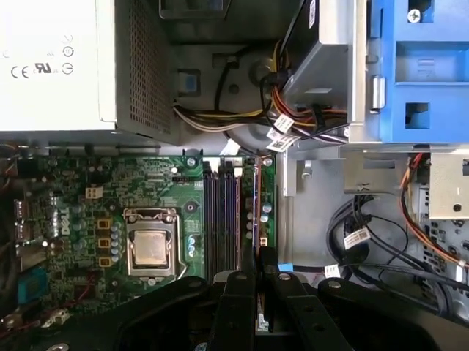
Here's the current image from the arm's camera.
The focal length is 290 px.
Question: If the CPU socket and the blue drive bracket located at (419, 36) were packed in a box in reverse order from how the photo shows them, which side would the CPU socket be on, left or right?
Answer: Right.

Question: If you stuck a marker halfway between the CPU socket and the blue drive bracket, which side of the marker would the CPU socket be on, right or left?
Answer: Left.

Question: Which of the blue drive bracket or the CPU socket could a straight wire from the camera reach using the shorter length?
Answer: The blue drive bracket.

Question: Assuming they are the same real size, which would fill less of this camera's frame, the CPU socket or the blue drive bracket?
Answer: The CPU socket.

